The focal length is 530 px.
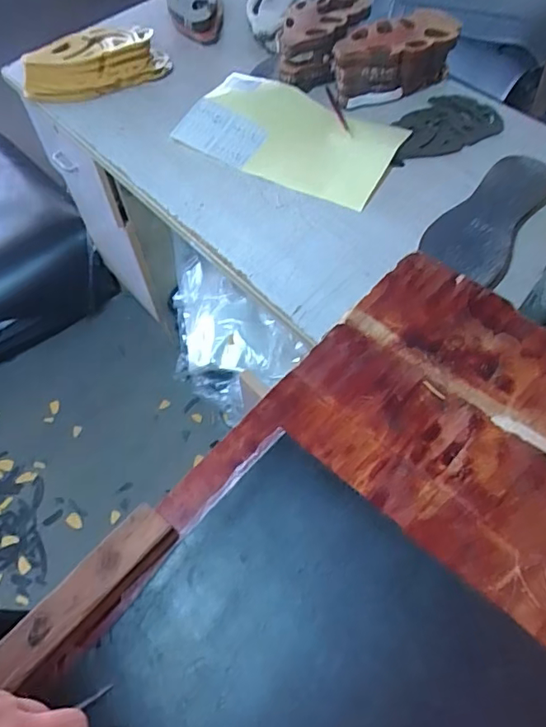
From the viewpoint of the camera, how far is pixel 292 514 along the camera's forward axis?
0.43 metres

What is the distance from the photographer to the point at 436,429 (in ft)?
1.49

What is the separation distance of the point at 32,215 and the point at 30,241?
98mm

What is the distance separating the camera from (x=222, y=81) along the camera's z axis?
910 mm

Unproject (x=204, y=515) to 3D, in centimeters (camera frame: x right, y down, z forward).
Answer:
(-5.5, 12.3, 42.9)

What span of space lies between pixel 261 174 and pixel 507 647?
2.339 feet

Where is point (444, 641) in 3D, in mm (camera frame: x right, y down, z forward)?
(119, 192, 374)

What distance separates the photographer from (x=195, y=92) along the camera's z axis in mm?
954

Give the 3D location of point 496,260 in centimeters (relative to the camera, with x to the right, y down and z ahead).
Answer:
(29.4, -13.7, 69.5)

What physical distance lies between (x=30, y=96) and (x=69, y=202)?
0.65 meters

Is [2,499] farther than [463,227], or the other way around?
[2,499]

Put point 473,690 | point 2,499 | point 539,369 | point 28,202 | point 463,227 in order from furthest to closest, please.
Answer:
point 28,202 > point 2,499 > point 463,227 > point 539,369 > point 473,690

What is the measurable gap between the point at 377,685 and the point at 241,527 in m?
0.14

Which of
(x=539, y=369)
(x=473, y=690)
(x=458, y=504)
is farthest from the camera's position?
(x=539, y=369)

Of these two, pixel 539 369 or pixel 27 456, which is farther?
pixel 27 456

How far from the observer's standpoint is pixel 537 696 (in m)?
0.36

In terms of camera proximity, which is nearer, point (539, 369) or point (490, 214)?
point (539, 369)

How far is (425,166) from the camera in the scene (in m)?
0.82

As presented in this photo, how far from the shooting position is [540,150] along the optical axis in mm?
810

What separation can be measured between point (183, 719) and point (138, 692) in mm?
35

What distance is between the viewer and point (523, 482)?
43.0 centimetres

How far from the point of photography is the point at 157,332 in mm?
1656

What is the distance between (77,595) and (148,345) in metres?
1.29
